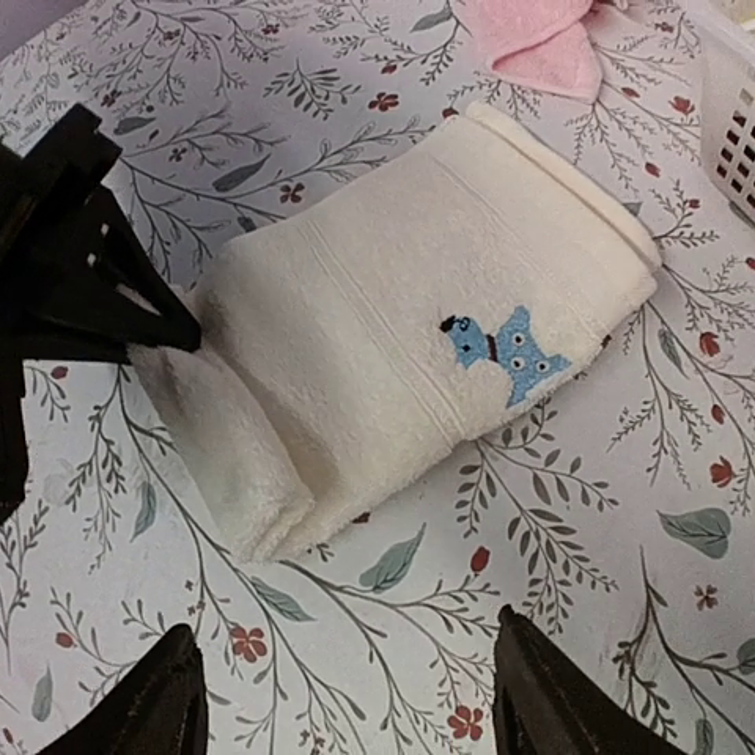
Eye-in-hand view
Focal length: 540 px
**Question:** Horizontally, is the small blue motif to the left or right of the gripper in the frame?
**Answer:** Right

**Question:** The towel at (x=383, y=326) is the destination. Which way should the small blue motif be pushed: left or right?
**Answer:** Left

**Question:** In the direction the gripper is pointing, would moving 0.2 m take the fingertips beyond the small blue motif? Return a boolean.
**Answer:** True

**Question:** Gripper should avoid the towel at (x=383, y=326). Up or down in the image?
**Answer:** Down

